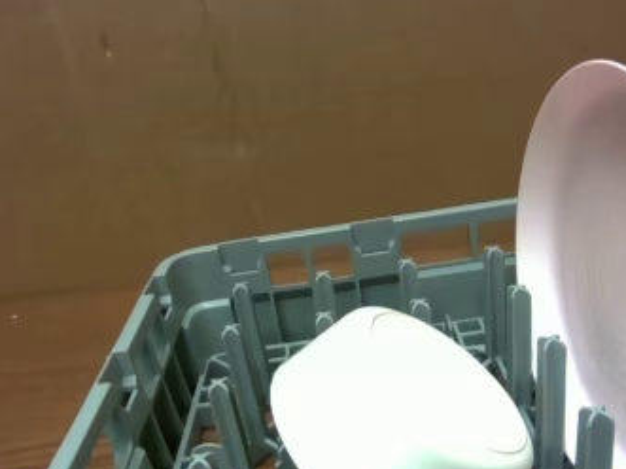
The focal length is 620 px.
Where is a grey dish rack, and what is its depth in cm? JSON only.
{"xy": [180, 339], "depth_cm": 42.2}
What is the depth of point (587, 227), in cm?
31.4
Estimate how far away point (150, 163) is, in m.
0.608
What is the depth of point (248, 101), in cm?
57.2
